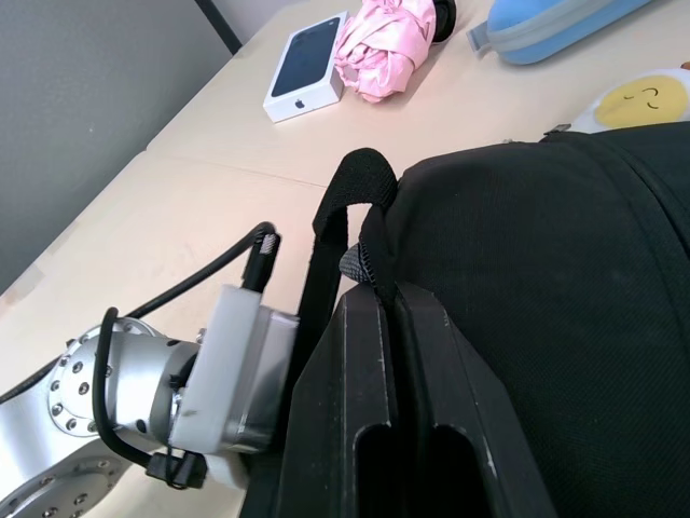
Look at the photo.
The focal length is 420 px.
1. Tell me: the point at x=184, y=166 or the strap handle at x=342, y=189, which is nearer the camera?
Should be the strap handle at x=342, y=189.
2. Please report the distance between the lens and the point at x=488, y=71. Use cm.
Somewhere near 39.2 centimetres.
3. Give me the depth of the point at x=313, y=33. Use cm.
I'd say 57.0 centimetres.
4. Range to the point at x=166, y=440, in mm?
Roughly 182 millimetres.
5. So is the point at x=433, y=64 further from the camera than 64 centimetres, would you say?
no
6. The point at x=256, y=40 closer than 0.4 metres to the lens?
no
